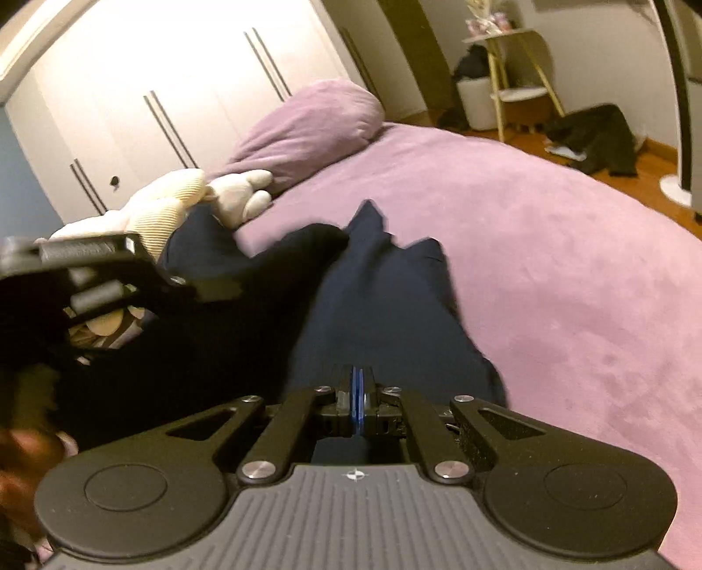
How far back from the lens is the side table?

151.4 cm.

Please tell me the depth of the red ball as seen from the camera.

No red ball visible.

